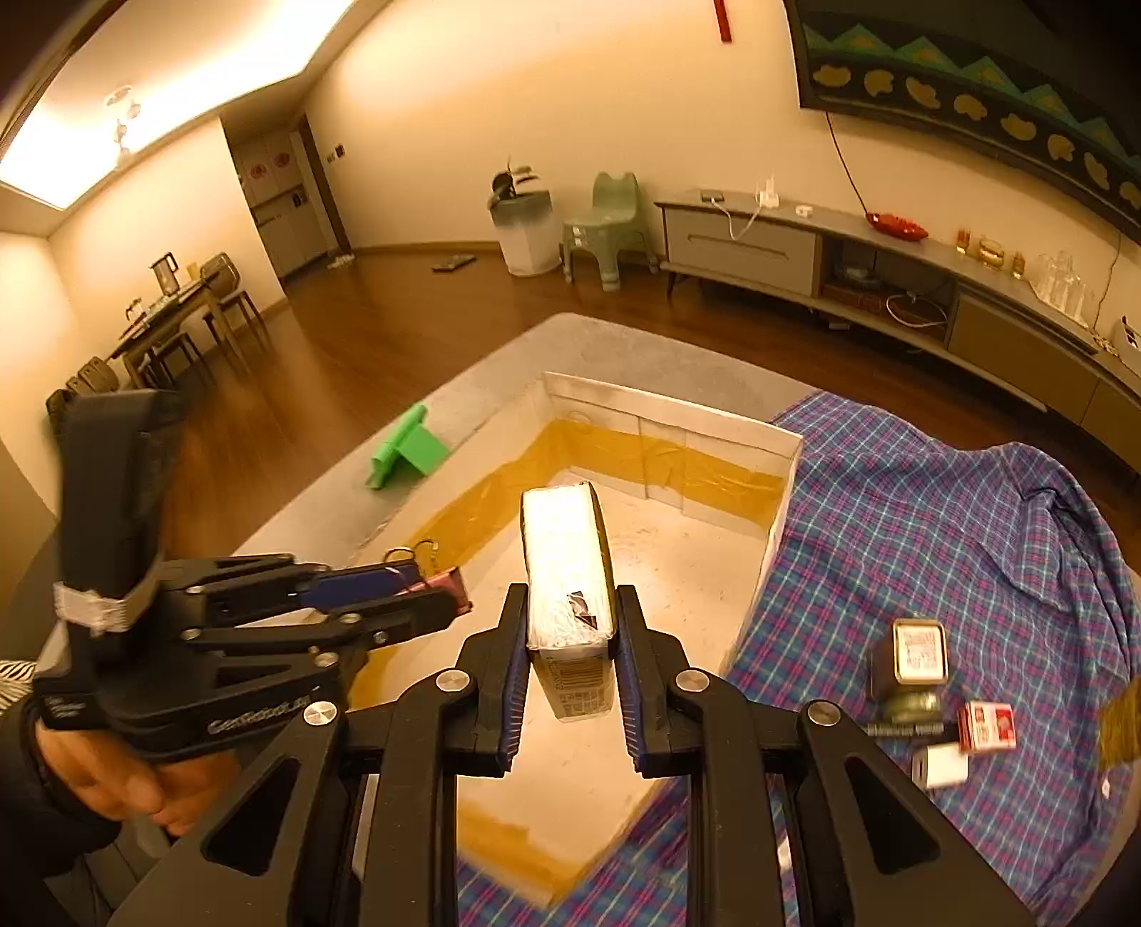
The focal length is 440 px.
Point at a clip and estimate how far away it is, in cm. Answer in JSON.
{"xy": [450, 582], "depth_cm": 17.7}
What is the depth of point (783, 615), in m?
0.299
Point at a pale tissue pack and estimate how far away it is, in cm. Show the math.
Location: (567, 563)
Edges: (528, 605), (615, 599)
Size in pixels = sqrt((615 - 528)^2 + (605 - 599)^2) = 87 px
Real size ≈ 2.2 cm
Distance from the camera = focal length * real size / size in pixels = 440 * 2.2 / 87 = 11.1 cm
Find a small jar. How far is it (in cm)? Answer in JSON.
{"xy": [913, 709], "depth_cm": 19.1}
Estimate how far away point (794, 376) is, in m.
1.233
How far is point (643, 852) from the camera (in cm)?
20.1
